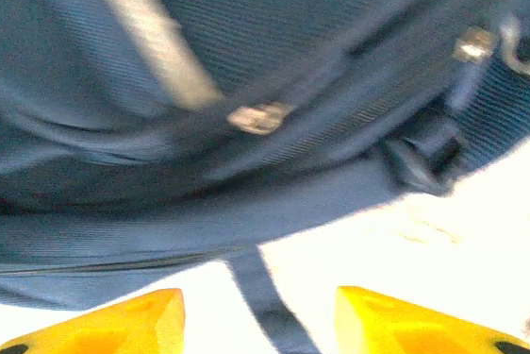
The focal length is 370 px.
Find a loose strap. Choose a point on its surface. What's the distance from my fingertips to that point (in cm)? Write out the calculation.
Where the fingertips would meet: at (253, 305), depth ~ 9.3 cm
Loose strap: at (262, 304), depth ~ 24.1 cm
Forward = object depth - fingertip depth = 24.1 - 9.3 = 14.8 cm
Right of the fingertips ~ 0.9 cm
Down from the fingertips ~ 5.4 cm
Total distance = sqrt(forward**2 + right**2 + down**2) = sqrt(14.8**2 + 0.9**2 + 5.4**2) = 15.8 cm
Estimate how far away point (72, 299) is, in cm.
18.8
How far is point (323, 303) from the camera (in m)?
0.261
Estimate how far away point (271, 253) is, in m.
0.247
